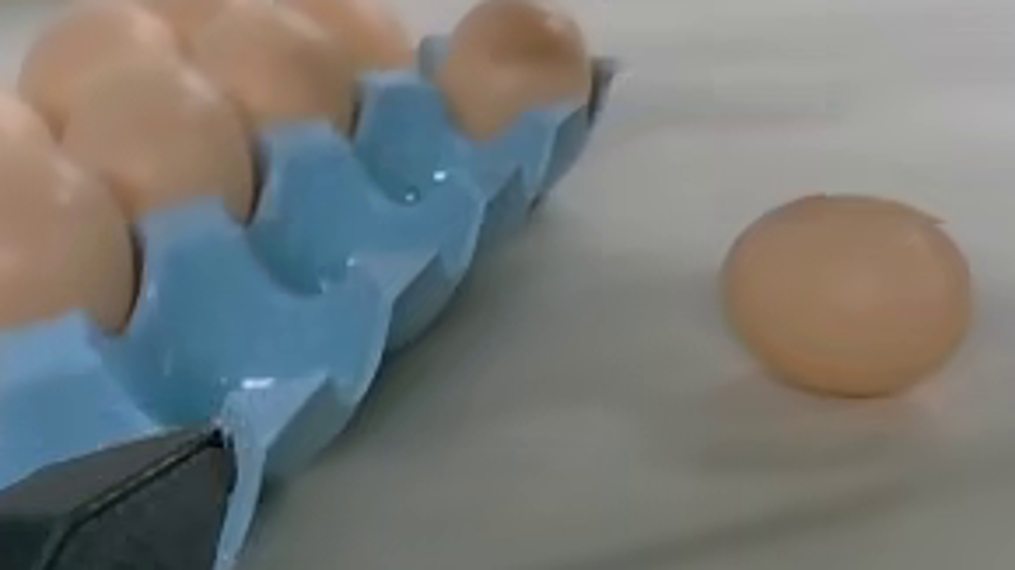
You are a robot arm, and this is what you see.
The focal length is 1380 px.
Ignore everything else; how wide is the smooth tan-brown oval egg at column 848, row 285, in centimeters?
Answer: 4.8
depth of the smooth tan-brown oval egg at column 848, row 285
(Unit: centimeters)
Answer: 26.5
